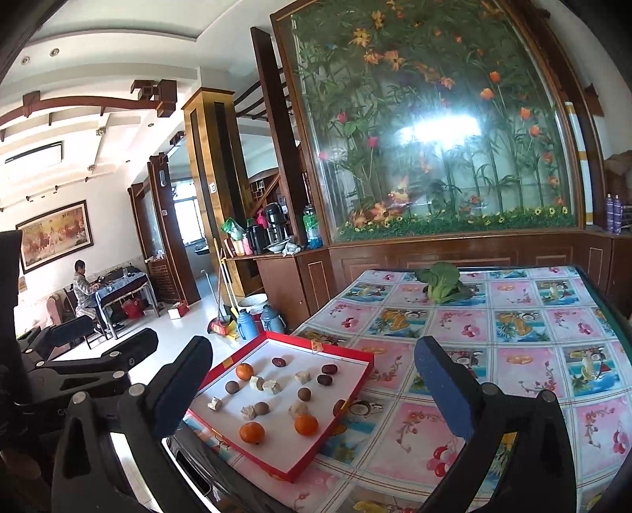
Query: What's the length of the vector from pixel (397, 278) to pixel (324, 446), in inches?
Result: Roughly 24 in.
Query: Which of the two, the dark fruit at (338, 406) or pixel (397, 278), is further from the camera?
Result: Pixel (397, 278).
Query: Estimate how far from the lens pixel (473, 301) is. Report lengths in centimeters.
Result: Roughly 51 cm.
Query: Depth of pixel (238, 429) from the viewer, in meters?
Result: Roughly 0.29 m.
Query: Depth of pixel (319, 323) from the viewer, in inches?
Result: Roughly 23 in.
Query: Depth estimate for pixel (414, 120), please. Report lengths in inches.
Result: Roughly 47 in.
